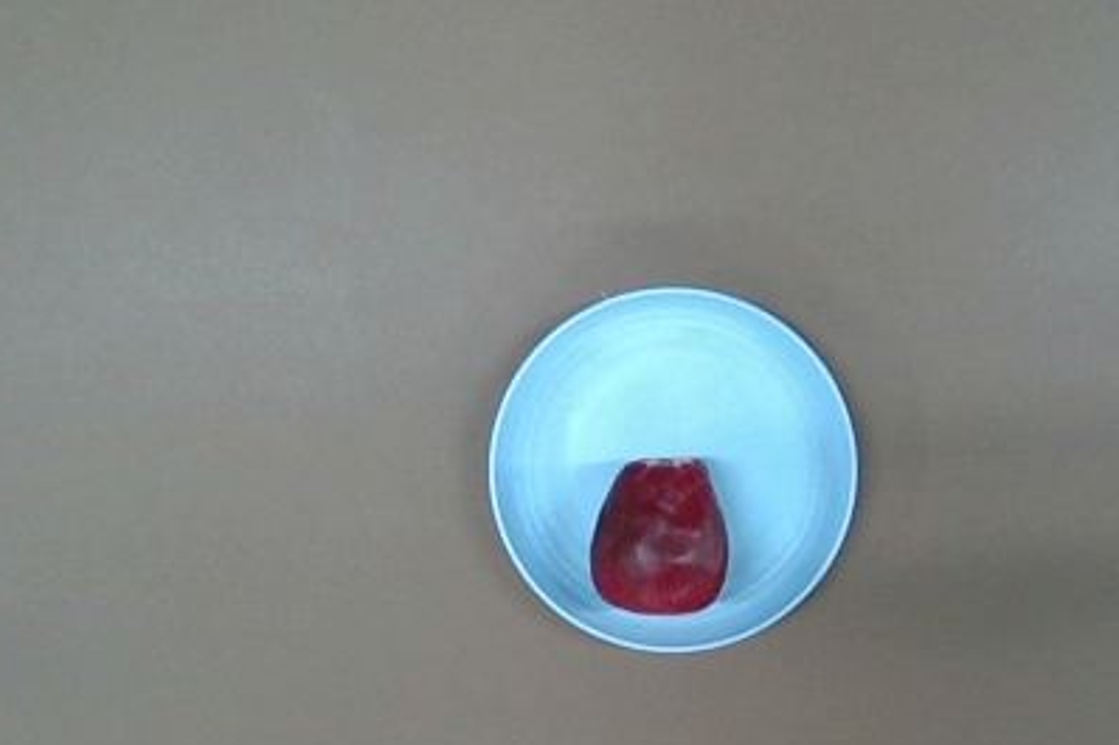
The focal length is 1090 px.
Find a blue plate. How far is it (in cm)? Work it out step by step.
Position in the image: (662, 369)
Edge pixels: (490, 470), (856, 470)
Span in the image = 856 - 490 = 366 px
Real span ≈ 19.9 cm
Distance from the camera = focal length × real span / span in the image = 1090 × 19.9 / 366 = 59.3 cm
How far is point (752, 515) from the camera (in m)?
0.612
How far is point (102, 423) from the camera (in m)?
0.613
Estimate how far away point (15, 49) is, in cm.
58.8
